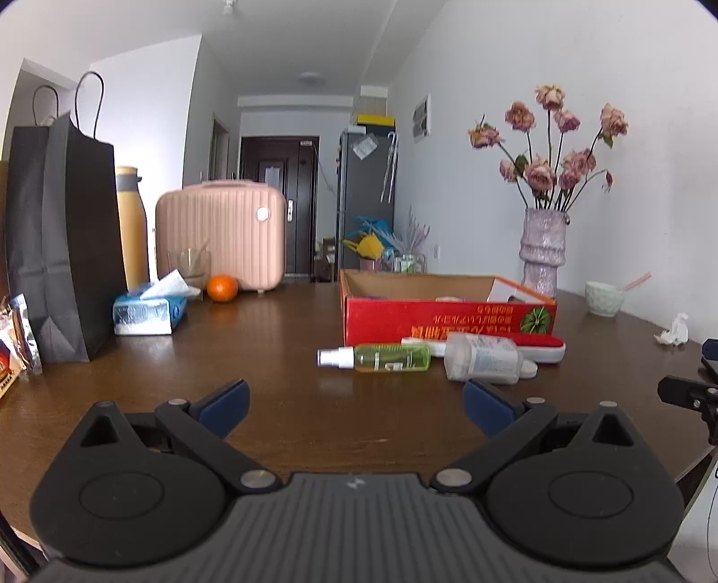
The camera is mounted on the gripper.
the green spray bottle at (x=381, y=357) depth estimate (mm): 370
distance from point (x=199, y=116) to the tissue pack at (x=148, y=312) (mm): 3070
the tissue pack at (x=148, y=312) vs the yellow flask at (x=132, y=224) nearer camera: tissue pack
